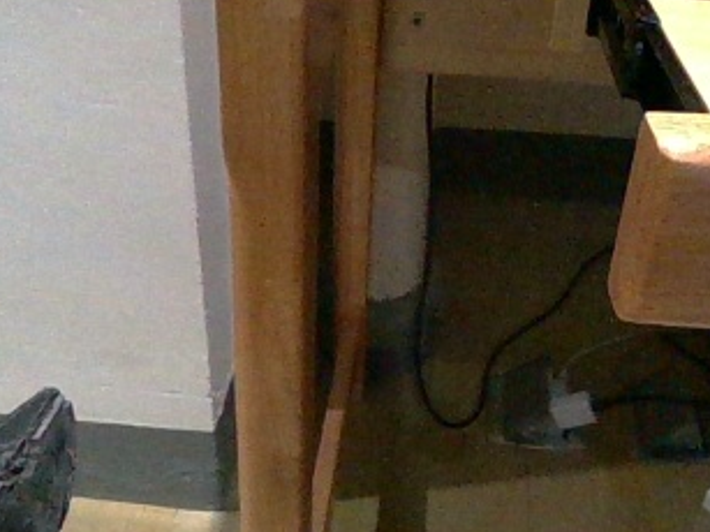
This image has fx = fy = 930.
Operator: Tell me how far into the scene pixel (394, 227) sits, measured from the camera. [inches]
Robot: Roughly 39.3 in.
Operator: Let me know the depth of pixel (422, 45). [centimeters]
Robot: Roughly 85.4 cm.
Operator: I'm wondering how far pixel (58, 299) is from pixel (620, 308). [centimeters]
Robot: Roughly 67.3 cm.
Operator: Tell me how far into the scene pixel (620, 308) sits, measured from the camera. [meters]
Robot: Roughly 0.221 m.
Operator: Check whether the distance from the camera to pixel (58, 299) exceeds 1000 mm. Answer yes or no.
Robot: No.
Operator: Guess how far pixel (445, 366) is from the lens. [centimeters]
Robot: Roughly 108.6 cm.
